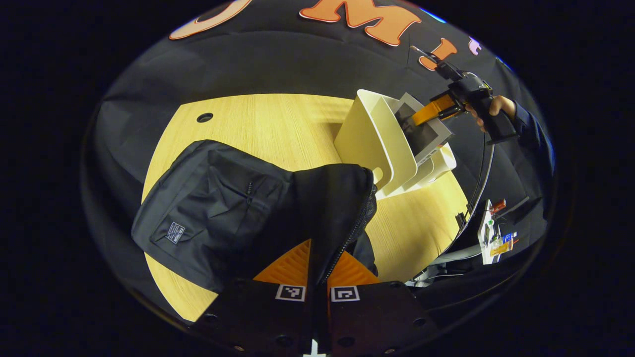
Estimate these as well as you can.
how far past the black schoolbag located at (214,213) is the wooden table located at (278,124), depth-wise It's 20.7 centimeters farther away.
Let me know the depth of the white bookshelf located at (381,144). Roughly 27.6 centimeters.
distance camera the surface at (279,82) Around 48.0 centimeters.
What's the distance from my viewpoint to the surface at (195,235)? It's about 21.4 centimeters away.
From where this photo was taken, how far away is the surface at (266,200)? I'd estimate 29.3 centimeters.
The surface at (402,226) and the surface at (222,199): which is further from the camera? The surface at (402,226) is further away.
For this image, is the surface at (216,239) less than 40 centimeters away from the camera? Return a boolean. true
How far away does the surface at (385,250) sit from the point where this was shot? 33.2 centimeters or so.
